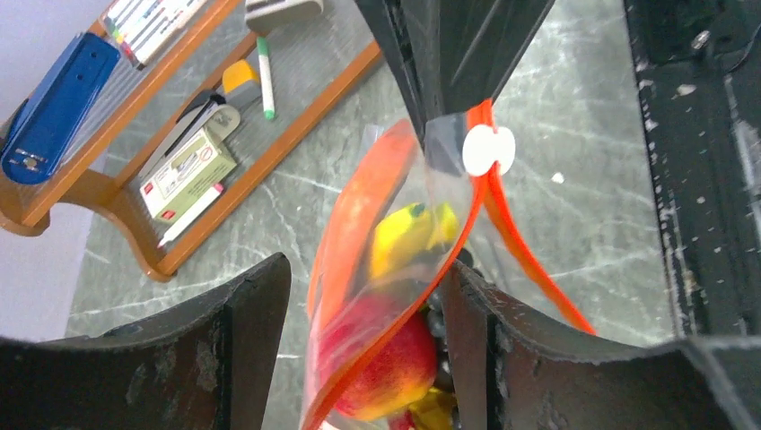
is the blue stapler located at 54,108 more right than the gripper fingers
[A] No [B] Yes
[A]
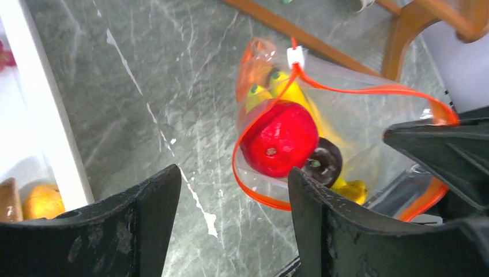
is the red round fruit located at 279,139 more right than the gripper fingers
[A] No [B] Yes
[B]
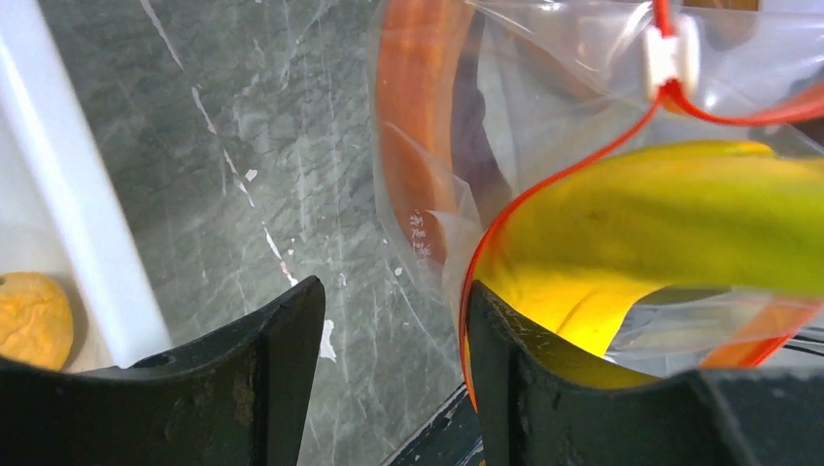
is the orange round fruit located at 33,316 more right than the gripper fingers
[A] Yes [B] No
[B]
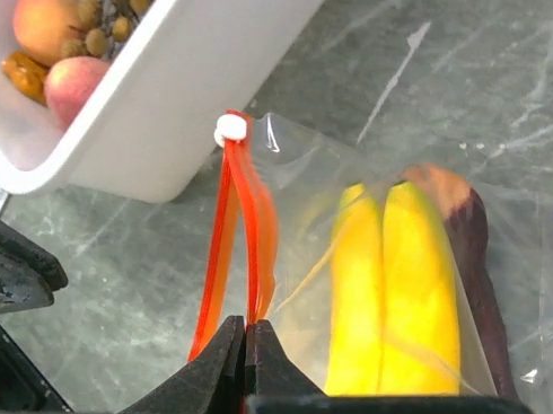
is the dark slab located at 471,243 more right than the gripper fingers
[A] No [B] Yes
[B]
